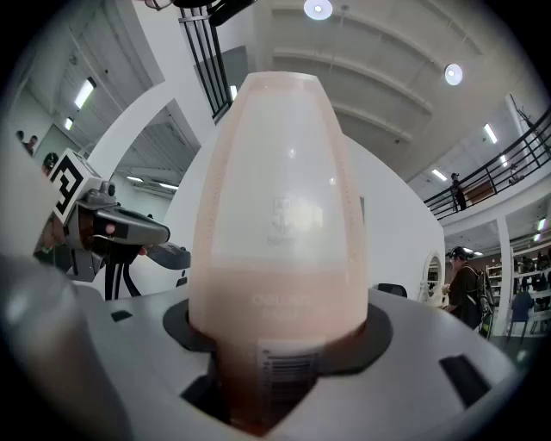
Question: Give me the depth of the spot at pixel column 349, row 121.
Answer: ~329.1 centimeters

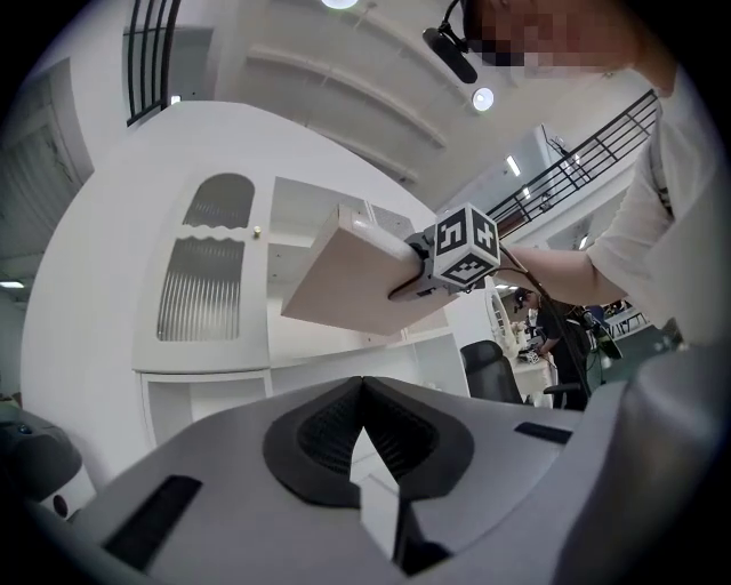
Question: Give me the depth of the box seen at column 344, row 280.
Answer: ~27.5 centimeters

